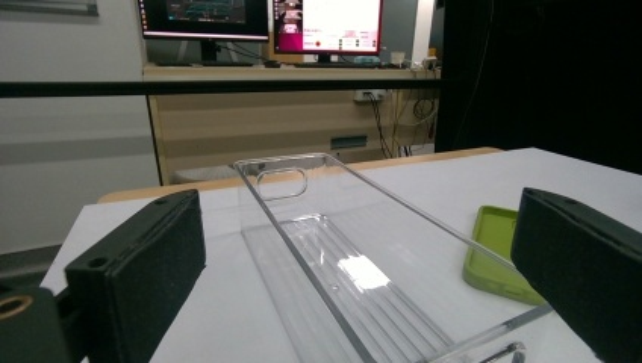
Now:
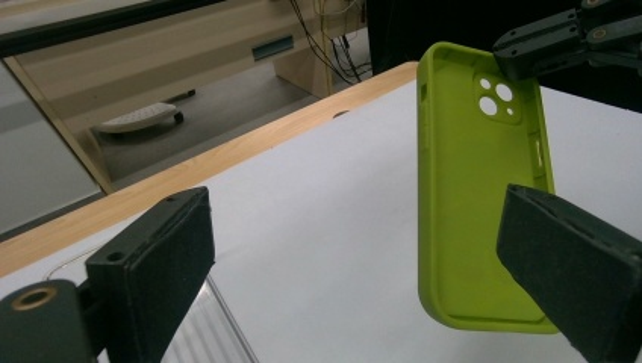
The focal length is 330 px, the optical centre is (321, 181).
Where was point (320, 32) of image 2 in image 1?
[391, 138]
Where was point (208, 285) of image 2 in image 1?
[329, 225]
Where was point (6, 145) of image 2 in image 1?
[119, 167]
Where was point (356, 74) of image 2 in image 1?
hidden
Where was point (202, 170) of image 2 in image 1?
hidden
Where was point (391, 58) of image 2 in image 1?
hidden
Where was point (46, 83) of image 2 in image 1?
[168, 127]
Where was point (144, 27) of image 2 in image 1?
[254, 103]
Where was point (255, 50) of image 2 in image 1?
[333, 140]
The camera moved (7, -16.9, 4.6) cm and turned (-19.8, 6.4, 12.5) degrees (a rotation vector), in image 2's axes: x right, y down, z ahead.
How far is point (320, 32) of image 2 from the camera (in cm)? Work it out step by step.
Same point in image 1: (391, 138)
Lens distortion: small
Corrected for the turn = (391, 138) rotated by (19.8, -6.4, -12.5) degrees = (334, 2)
Parallax in y = 2 − 32 = -30 px
Pixels from centre = 2 − 181 = -179 px
Depth = (focal length × move down − pixels from centre × move ahead) ÷ parallax = (330 × (-16.9) − (-179) × 4.6) ÷ (-30) = (-5577 − (-823.4)) ÷ (-30) = -4753.6 ÷ (-30) = 158.5 cm
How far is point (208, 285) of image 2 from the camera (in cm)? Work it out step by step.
Same point in image 1: (329, 225)
Lens distortion: small
Corrected for the turn = (329, 225) rotated by (19.8, -6.4, -12.5) degrees = (289, 112)
Parallax in y = 112 − 285 = -173 px
Pixels from centre = 112 − 181 = -69 px
Depth = (focal length × move down − pixels from centre × move ahead) ÷ parallax = (330 × (-16.9) − (-69) × 4.6) ÷ (-173) = (-5577 − (-317.4)) ÷ (-173) = -5259.6 ÷ (-173) = 30.4 cm
